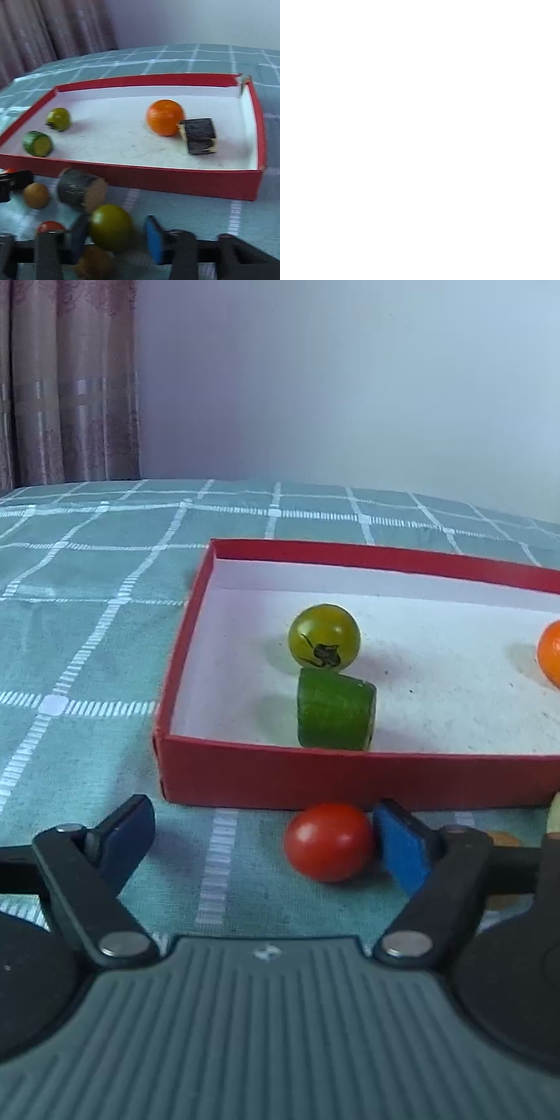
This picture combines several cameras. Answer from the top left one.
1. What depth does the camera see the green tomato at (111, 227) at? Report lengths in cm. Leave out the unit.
12.3
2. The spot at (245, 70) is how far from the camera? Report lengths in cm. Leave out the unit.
40.0
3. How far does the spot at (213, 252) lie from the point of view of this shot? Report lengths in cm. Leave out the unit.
8.0
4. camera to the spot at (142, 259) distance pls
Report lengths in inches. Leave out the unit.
5.7
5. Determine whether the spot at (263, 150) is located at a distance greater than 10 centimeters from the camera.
Yes.
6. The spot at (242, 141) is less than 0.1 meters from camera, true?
No.
